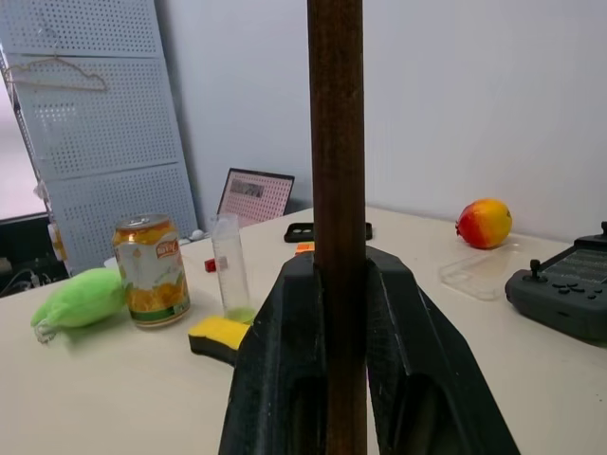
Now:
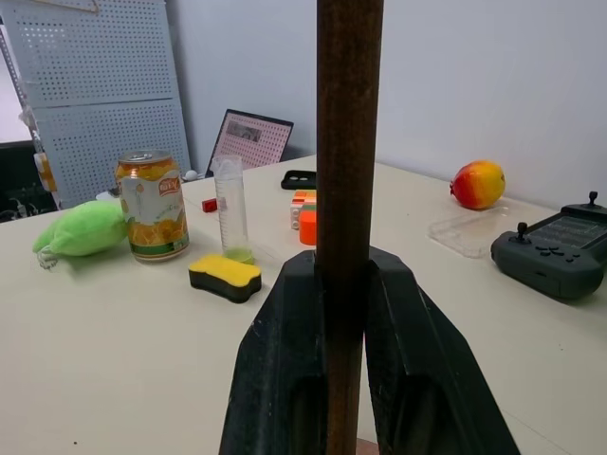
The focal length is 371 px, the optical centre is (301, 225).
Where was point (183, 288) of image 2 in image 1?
[184, 355]
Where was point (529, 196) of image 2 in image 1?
[539, 231]
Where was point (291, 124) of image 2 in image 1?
[292, 178]
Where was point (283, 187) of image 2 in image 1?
[286, 240]
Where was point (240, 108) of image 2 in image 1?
[242, 166]
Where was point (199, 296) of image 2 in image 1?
[200, 362]
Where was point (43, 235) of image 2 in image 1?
[41, 308]
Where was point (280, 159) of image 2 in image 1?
[283, 213]
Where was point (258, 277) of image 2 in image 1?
hidden
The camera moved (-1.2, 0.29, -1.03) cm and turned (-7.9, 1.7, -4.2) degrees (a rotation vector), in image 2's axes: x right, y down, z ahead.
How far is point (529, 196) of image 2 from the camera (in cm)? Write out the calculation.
Same point in image 1: (539, 231)
Lens distortion: small
With the camera's turn undone = (539, 231) rotated by (7.9, -1.7, 4.2) degrees = (525, 197)
Disparity in x = 525 - 529 = -4 px, too small to triangulate
Estimated depth ~ 56.7 cm
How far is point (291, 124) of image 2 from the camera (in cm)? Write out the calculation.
Same point in image 1: (292, 178)
Lens distortion: small
With the camera's turn undone = (292, 178) rotated by (7.9, -1.7, 4.2) degrees = (286, 124)
Disparity in x = 286 - 291 = -5 px, too small to triangulate
Estimated depth ~ 92.9 cm
